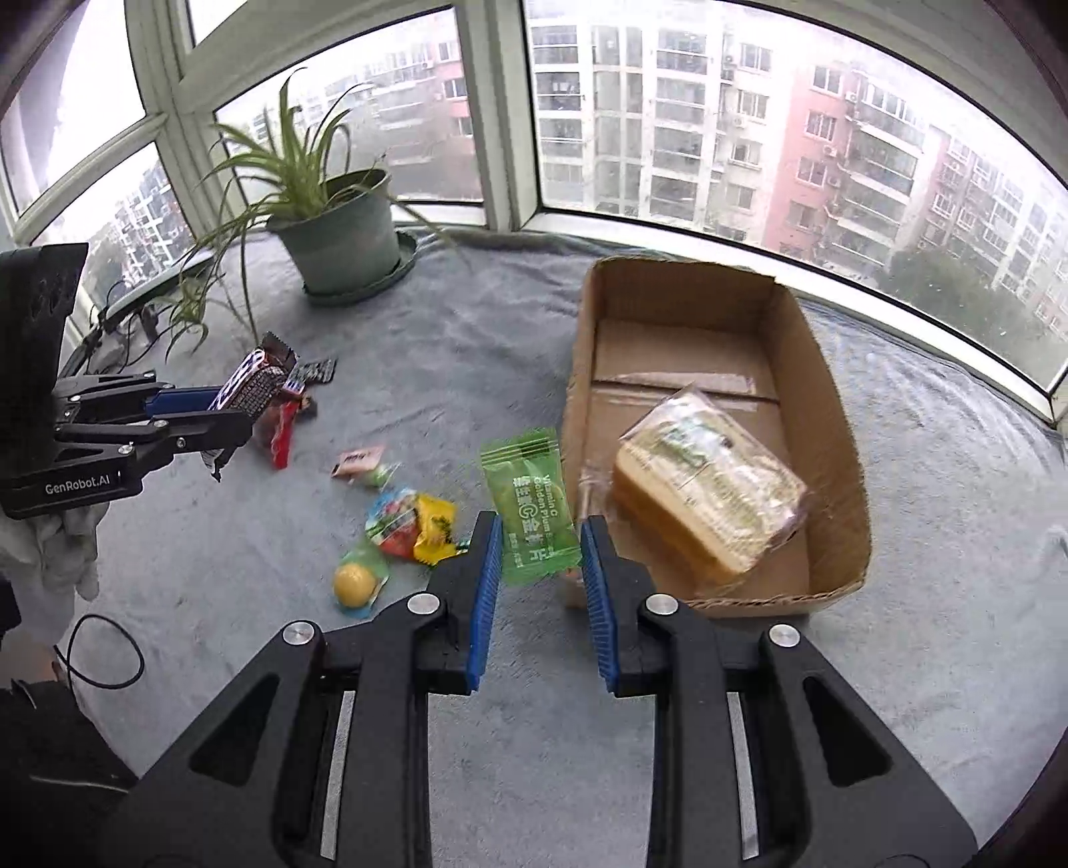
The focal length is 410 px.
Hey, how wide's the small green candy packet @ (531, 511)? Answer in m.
Somewhere near 0.021 m.
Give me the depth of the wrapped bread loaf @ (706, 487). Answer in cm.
I'd say 20.5 cm.
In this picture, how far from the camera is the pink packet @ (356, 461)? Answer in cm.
Maybe 27.5 cm.
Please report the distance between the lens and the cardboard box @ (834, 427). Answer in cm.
The cardboard box @ (834, 427) sits about 21.1 cm away.
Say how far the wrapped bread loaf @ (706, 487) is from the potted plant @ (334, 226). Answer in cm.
My estimate is 39.6 cm.
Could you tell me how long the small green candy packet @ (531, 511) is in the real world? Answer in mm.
44 mm.
